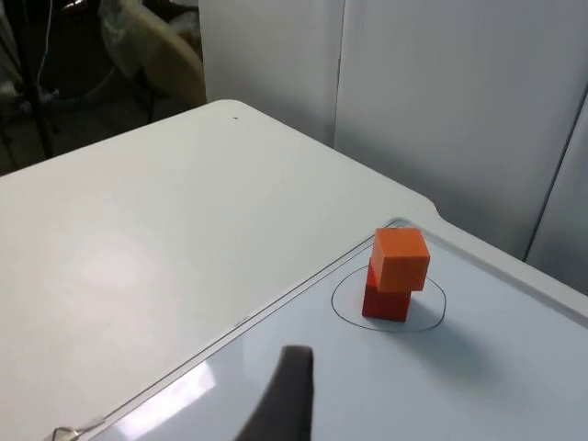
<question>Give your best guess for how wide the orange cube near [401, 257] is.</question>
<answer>6.5 cm.</answer>
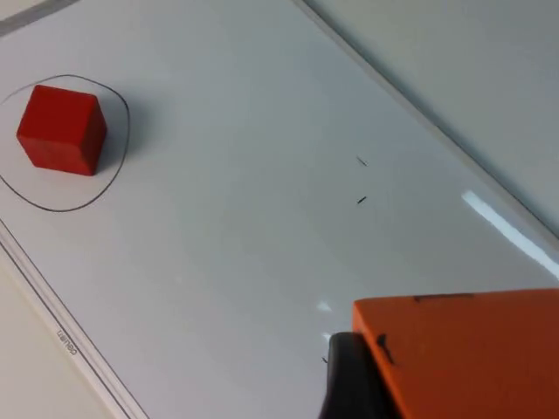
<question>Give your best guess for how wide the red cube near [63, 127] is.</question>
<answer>6.7 cm.</answer>
